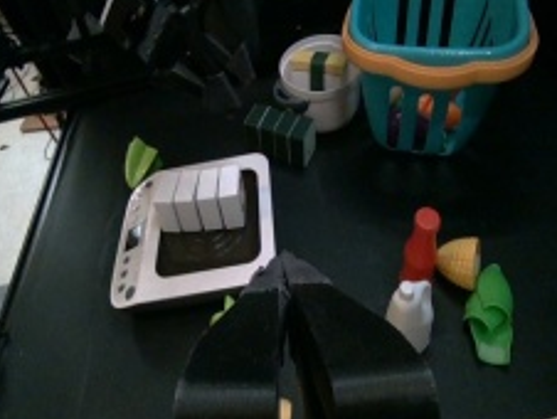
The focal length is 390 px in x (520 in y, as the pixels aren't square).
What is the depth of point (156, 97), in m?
0.719
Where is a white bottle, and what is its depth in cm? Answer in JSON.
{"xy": [410, 309], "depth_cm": 32.5}
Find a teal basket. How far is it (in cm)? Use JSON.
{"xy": [435, 20], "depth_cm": 60.3}
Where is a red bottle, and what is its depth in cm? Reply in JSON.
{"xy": [420, 250], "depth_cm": 36.2}
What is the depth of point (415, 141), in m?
0.490
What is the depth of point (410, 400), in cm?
7.1
